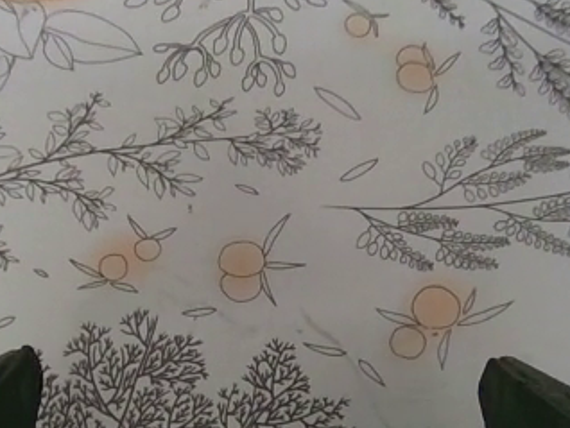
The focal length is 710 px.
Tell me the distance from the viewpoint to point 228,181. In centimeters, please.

Roughly 17.5 centimeters from the viewpoint.

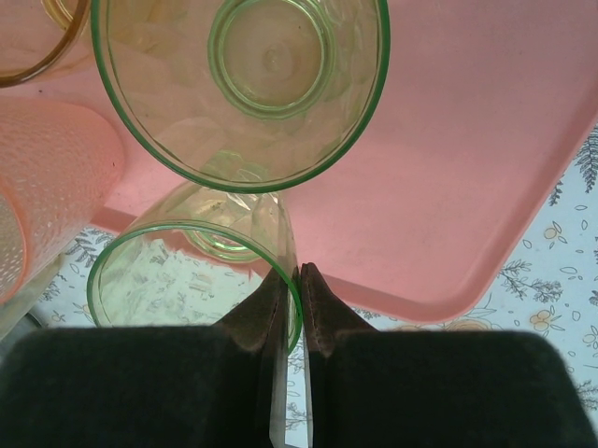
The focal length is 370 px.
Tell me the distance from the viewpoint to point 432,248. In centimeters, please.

Roughly 22.6 centimeters from the viewpoint.

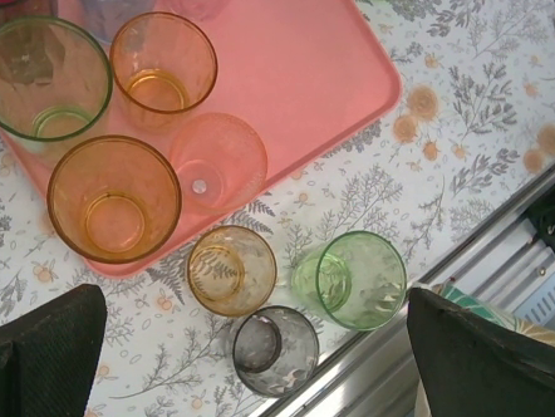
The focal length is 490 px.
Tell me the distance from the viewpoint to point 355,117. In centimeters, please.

Roughly 53.5 centimeters from the viewpoint.

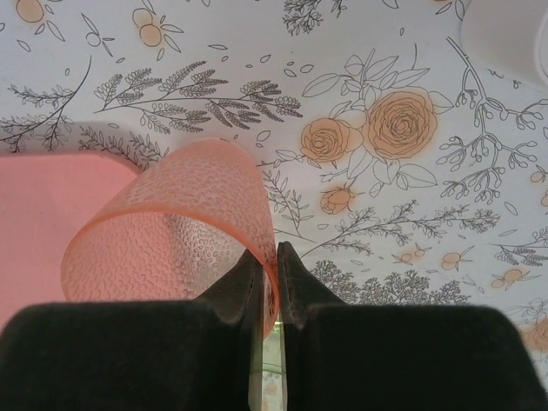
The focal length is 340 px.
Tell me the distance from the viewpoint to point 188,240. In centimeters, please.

Roughly 22.7 centimeters from the viewpoint.

